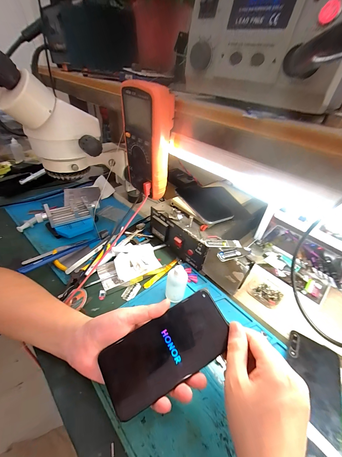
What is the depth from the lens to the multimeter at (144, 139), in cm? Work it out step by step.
Edge pixels: (149, 82), (149, 197)
Actual size across the line of sight ~ 20.4 cm
Size in pixels = 197 - 82 = 115 px
Focal length ~ 200 px
Distance from the camera = focal length * actual size / size in pixels = 200 * 20.4 / 115 = 35.5 cm
